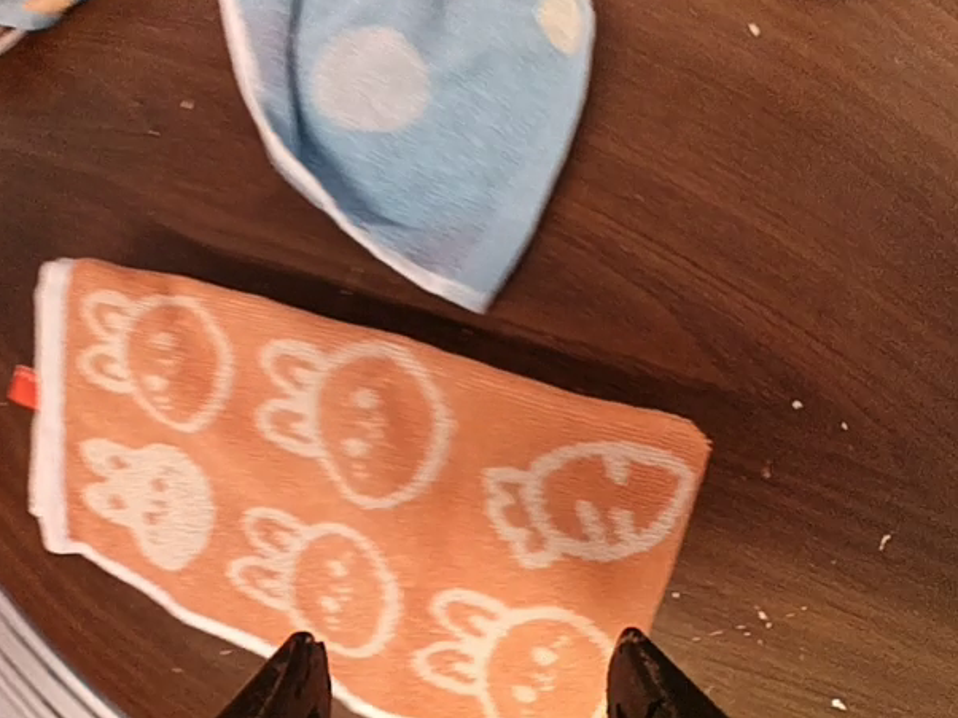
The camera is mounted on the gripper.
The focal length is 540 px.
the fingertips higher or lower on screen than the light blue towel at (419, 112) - lower
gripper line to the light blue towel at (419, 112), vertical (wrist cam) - up by 101 mm
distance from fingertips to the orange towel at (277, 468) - 104 mm
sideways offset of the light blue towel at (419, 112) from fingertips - left by 16 mm
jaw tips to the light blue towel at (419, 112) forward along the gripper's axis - 144 mm
